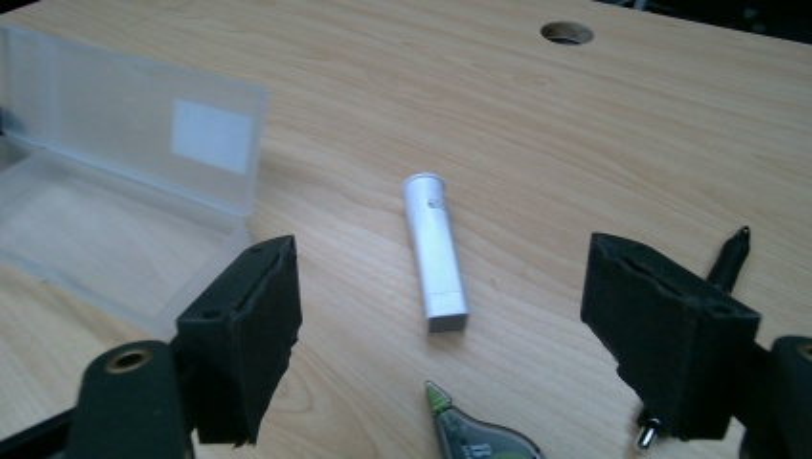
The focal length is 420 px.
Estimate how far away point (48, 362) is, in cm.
20.0
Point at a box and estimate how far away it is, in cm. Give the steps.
Location: (131, 138)
Edges: (85, 300), (143, 60)
Size in the image = sqrt((143 - 85)^2 + (300 - 60)^2) = 247 px
Actual size ≈ 13.5 cm
Depth = focal length * actual size / size in the image = 420 * 13.5 / 247 = 23.0 cm
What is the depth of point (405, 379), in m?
0.190
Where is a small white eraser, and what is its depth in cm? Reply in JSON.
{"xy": [424, 186], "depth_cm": 23.4}
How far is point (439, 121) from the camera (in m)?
0.314
